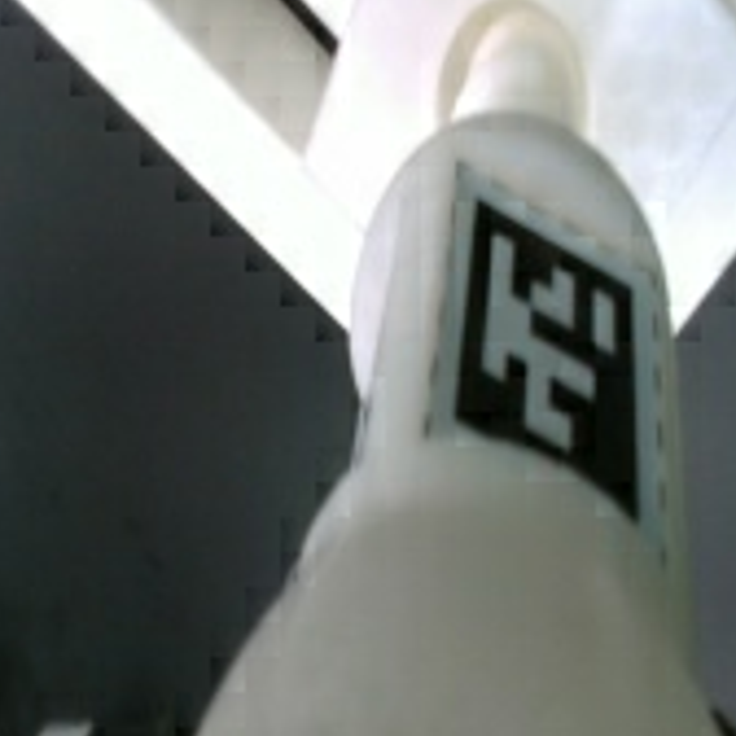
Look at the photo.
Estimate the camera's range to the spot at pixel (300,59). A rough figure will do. Estimated at 181 mm.
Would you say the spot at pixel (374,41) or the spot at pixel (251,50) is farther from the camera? The farther one is the spot at pixel (251,50).
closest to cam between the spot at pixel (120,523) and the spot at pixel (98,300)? The closer one is the spot at pixel (98,300).
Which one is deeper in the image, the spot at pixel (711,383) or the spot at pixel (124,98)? The spot at pixel (711,383) is deeper.
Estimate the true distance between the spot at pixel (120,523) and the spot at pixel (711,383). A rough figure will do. Estimated: 230 mm.
